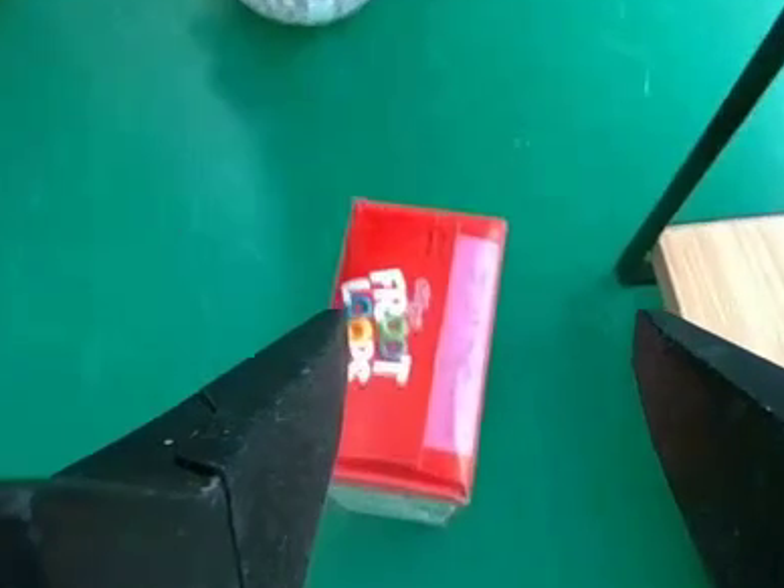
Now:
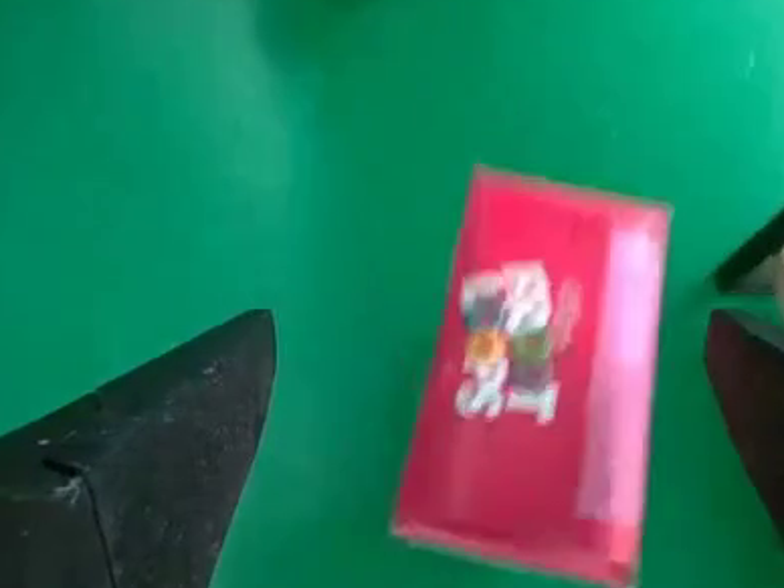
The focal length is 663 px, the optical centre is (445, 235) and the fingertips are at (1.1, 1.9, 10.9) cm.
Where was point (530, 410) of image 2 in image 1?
[390, 377]
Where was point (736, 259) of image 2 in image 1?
[627, 255]
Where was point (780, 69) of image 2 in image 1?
[675, 88]
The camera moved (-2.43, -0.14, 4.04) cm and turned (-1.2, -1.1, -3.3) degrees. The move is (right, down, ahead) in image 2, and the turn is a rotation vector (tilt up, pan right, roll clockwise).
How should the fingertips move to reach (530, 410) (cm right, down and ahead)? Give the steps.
In image 1: (390, 377)
Lens distortion: small
With the camera's turn undone = (390, 377) rotated by (1.2, 1.1, 3.3) degrees = (395, 359)
Disparity in x = 395 − 530 = -135 px
Pixels from centre = 395 − 445 = -50 px
Depth = (focal length × move right − pixels from centre × move ahead) / disparity = (663 × (-2.43) − (-50) × 4.04) / (-135) = (-1611.09 − (-202)) / (-135) = -1409.09 / (-135) = 10.4 cm
Right of the camera = (x − centre x) × depth / focal length = (530 − 445) × 10.4 / 663 = 1.3 cm
Down from the camera = (y − centre y) × depth / focal length = (410 − 235) × 10.4 / 663 = 2.7 cm
From the fingertips = (right, down, depth) − fingertips = (1.3, 2.7, 10.4) − (1.1, 1.9, 10.9) = (0.2, 0.8, -0.5) cm
Between the fingers? yes
